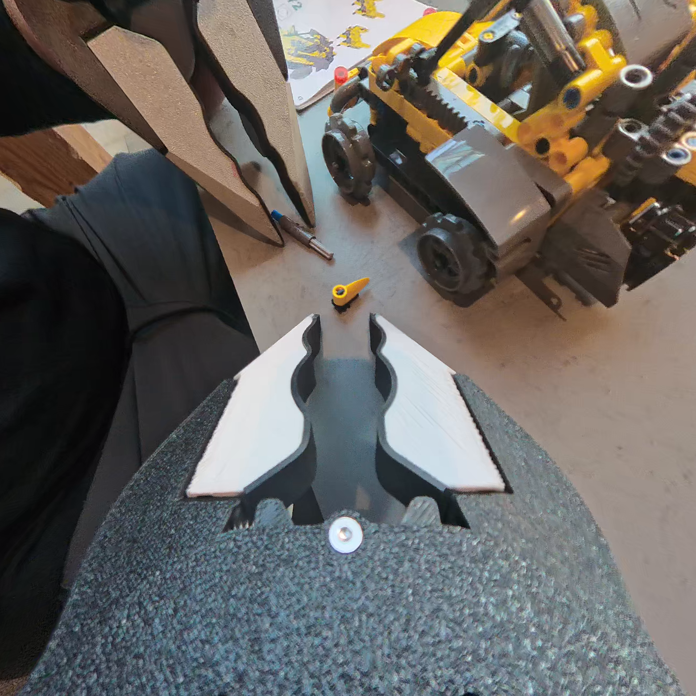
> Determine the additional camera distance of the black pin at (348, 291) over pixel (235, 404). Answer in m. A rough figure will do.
0.06 meters
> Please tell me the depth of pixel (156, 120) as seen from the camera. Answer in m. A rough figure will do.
0.13 meters
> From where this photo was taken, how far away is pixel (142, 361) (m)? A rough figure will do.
0.26 meters
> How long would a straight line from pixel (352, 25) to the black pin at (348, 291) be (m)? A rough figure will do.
0.22 meters
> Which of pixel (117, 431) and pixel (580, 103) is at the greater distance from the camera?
pixel (117, 431)
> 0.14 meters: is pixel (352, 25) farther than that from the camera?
yes
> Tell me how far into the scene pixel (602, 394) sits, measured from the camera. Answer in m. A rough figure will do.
0.13 meters
